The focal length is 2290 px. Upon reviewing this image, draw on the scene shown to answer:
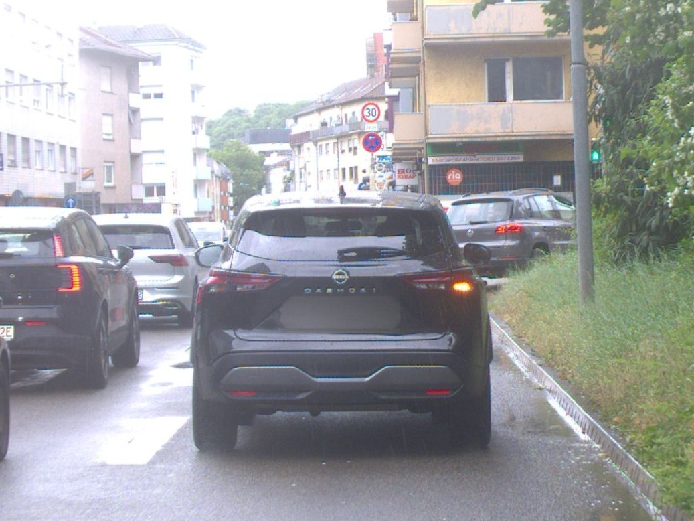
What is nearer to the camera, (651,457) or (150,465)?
(651,457)

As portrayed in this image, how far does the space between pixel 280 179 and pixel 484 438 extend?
1.88 meters

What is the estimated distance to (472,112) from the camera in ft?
218

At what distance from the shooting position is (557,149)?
6749 centimetres

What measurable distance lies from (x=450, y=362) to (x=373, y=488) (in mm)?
847

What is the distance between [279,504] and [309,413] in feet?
3.48

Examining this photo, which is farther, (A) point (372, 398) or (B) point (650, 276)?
(B) point (650, 276)

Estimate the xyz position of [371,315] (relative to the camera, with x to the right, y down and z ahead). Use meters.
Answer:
(0.14, 0.31, 13.09)

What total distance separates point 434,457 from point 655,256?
11.2 m

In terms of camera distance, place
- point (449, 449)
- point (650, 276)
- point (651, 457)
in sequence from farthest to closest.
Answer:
point (650, 276) → point (449, 449) → point (651, 457)

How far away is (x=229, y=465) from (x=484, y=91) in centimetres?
5477

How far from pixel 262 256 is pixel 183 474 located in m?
1.32

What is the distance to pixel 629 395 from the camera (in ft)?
49.5

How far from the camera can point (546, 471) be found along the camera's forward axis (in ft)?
43.0

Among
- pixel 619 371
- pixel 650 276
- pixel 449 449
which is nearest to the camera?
pixel 449 449

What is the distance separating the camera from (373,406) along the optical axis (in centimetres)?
1308

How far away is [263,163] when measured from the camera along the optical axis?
13.1 m

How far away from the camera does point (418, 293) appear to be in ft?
42.9

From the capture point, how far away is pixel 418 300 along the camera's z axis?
13.1 metres

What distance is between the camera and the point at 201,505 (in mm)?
11682

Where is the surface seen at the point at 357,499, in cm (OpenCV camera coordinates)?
(6, 135, 1301)

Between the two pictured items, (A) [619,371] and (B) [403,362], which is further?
(A) [619,371]

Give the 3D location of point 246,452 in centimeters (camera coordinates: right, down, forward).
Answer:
(-57, 109, 1315)
